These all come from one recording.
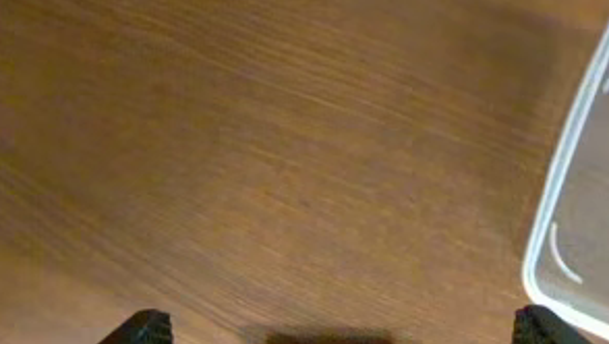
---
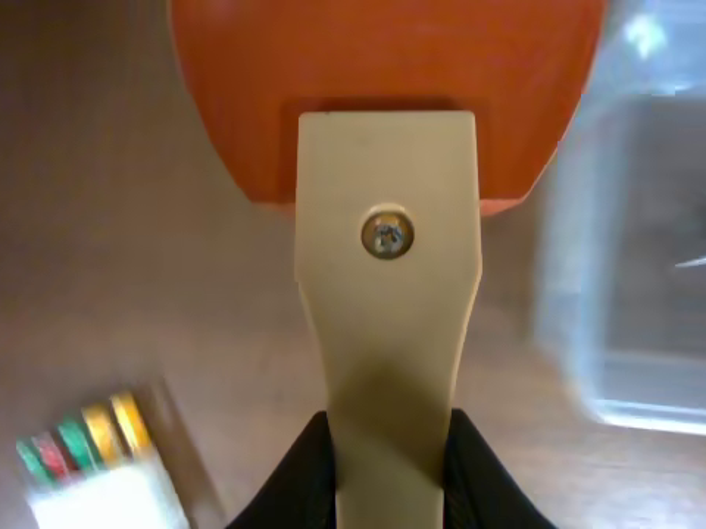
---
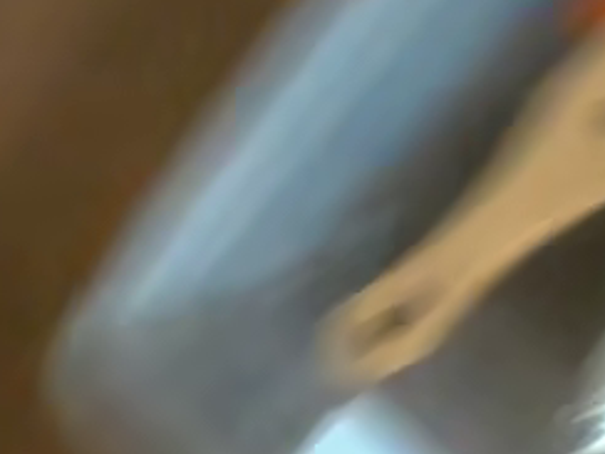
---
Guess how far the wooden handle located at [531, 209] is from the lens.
19.9 centimetres
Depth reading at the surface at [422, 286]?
21.1 centimetres
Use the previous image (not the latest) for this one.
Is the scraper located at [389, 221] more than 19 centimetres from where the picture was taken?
no
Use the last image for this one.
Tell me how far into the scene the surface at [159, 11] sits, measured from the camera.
25.5 centimetres
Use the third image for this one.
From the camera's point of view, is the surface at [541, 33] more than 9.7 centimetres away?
yes
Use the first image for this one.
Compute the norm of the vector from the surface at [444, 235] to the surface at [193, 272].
16.8 centimetres
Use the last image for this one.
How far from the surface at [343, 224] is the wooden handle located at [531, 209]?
6.4 centimetres
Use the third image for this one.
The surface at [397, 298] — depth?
21.4 centimetres
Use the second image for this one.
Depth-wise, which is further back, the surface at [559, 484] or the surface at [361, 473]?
the surface at [559, 484]
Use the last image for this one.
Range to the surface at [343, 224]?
24.4 centimetres
